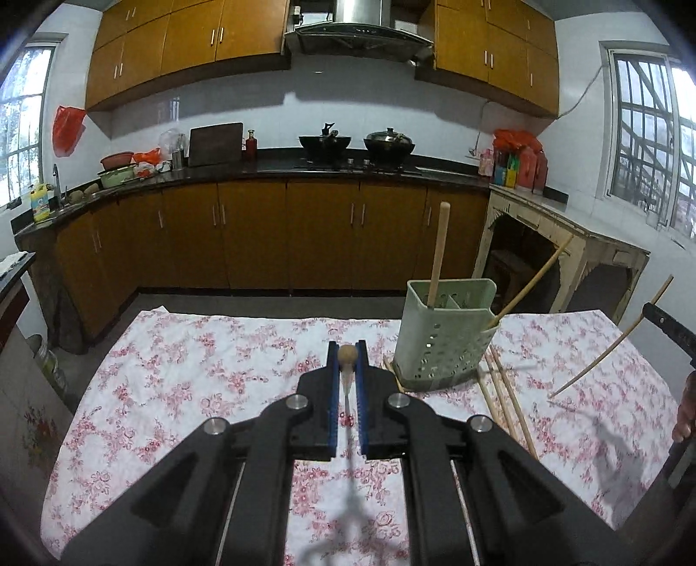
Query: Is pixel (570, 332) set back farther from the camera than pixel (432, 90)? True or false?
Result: False.
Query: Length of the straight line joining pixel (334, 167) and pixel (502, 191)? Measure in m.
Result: 0.93
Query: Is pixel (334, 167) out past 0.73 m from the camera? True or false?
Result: True.
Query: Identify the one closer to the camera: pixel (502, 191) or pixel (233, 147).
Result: pixel (502, 191)
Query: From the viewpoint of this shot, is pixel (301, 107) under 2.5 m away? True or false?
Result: True.
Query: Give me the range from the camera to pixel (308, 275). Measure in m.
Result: 1.58
